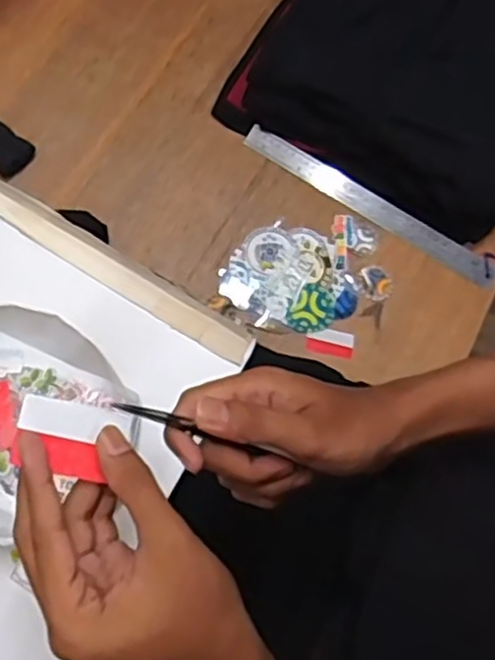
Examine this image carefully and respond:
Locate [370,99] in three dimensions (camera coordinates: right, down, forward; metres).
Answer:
(0.136, -0.254, 0.743)

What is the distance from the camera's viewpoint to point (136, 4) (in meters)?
0.847

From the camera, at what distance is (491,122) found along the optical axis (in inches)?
31.63

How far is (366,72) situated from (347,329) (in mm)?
296

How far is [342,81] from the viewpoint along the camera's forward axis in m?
0.752

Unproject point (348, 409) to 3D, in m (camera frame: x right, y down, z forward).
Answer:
(0.057, 0.043, 0.412)

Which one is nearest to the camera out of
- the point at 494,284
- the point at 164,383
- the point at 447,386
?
the point at 447,386

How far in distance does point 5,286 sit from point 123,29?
44.3 centimetres

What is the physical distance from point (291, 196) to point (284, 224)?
3.7 cm

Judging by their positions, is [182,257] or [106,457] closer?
[106,457]

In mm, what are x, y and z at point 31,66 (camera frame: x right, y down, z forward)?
(-265, -324, 805)

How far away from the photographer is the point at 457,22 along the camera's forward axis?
832 millimetres

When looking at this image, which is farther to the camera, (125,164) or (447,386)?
(125,164)

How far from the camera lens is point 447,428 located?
437 mm

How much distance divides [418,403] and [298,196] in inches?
16.88

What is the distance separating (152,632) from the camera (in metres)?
0.342

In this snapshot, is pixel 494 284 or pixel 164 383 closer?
pixel 164 383

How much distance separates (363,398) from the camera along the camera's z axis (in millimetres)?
423

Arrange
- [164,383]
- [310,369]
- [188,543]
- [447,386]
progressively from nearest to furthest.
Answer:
[188,543] → [447,386] → [164,383] → [310,369]

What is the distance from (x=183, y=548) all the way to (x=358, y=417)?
12.3cm

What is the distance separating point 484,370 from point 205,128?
1.639ft

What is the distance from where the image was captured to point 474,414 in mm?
437

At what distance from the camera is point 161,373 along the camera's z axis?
58.4cm
